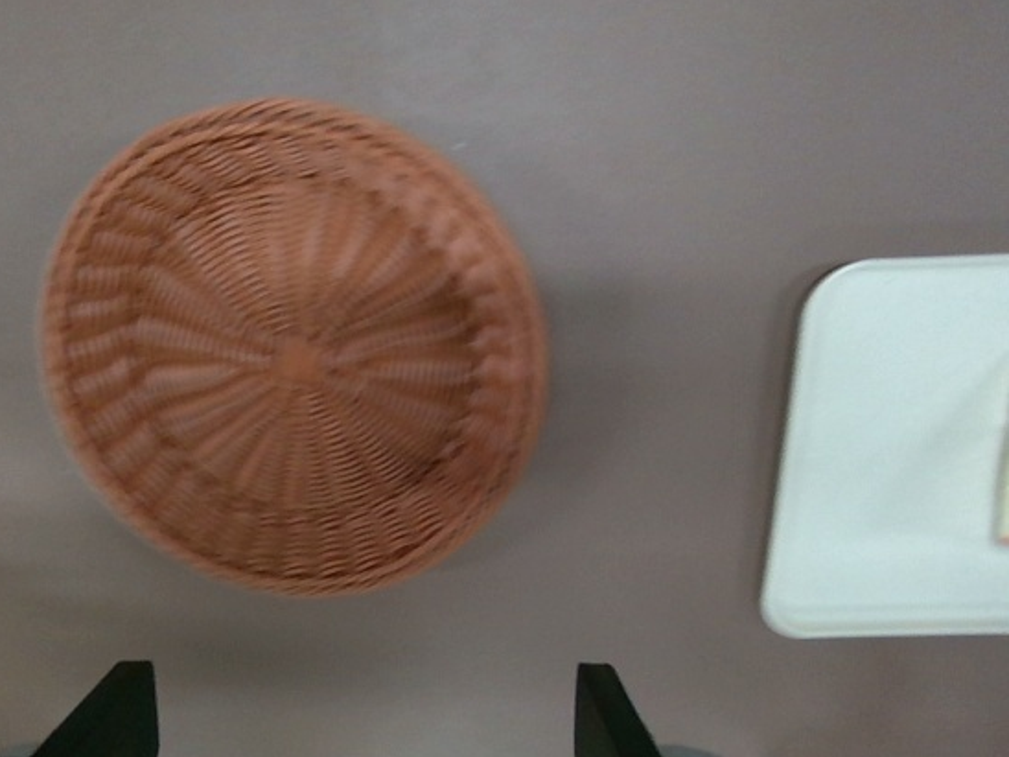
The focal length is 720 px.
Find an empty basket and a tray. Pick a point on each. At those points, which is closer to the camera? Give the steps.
Empty basket: at (107, 232), depth ≈ 40.0 cm
Tray: at (890, 454), depth ≈ 47.3 cm
Compare the depths: 40.0 < 47.3
Closer: empty basket
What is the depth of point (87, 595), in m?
0.538
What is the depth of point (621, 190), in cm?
42.2
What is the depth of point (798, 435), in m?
0.470
